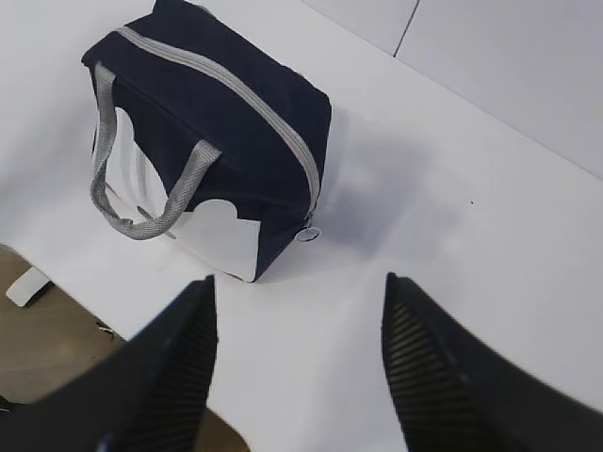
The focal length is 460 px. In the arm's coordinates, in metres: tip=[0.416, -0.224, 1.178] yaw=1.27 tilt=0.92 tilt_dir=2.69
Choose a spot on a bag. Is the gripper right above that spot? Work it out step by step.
Bag: pixel (212, 132)
Going straight down, the gripper lands at: (215, 411)
Error right in the picture ~ -0.027 m
Error up in the picture ~ 0.179 m
Picture right, in the arm's axes = (cos(yaw), sin(yaw)) = (cos(1.27), sin(1.27)) = (0.296, 0.955)
Picture up, in the arm's axes = (-sin(yaw), cos(yaw)) = (-0.955, 0.296)
Move = error right * picture right + error up * picture up = -0.027 * (0.296, 0.955) + 0.179 * (-0.955, 0.296) = (-0.179, 0.027) m
New position = tip + move = (0.416, -0.224) + (-0.179, 0.027) = (0.237, -0.197) m
Distance to move = sqrt((-0.179)**2 + 0.027**2) = 0.181 m
Lined up (within 0.02 m)? 0.181 >= 0.02, so no
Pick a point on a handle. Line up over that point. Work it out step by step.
Handle: pixel (203, 154)
Going straight down, the gripper lands at: (215, 411)
Error right in the picture ~ -0.032 m
Error up in the picture ~ 0.163 m
Picture right, in the arm's axes = (cos(yaw), sin(yaw)) = (cos(1.27), sin(1.27)) = (0.296, 0.955)
Picture up, in the arm's axes = (-sin(yaw), cos(yaw)) = (-0.955, 0.296)
Move = error right * picture right + error up * picture up = -0.032 * (0.296, 0.955) + 0.163 * (-0.955, 0.296) = (-0.165, 0.018) m
New position = tip + move = (0.416, -0.224) + (-0.165, 0.018) = (0.251, -0.206) m
Distance to move = sqrt((-0.165)**2 + 0.018**2) = 0.166 m
Lined up already (within 0.02 m)? 0.166 >= 0.02, so no
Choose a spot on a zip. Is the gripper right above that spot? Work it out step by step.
Zip: pixel (176, 56)
Going straight down, the gripper lands at: (215, 411)
Error right in the picture ~ -0.061 m
Error up in the picture ~ 0.262 m
Picture right, in the arm's axes = (cos(yaw), sin(yaw)) = (cos(1.27), sin(1.27)) = (0.296, 0.955)
Picture up, in the arm's axes = (-sin(yaw), cos(yaw)) = (-0.955, 0.296)
Move = error right * picture right + error up * picture up = -0.061 * (0.296, 0.955) + 0.262 * (-0.955, 0.296) = (-0.268, 0.019) m
New position = tip + move = (0.416, -0.224) + (-0.268, 0.019) = (0.148, -0.205) m
Distance to move = sqrt((-0.268)**2 + 0.019**2) = 0.269 m
Lined up (within 0.02 m)? 0.269 >= 0.02, so no
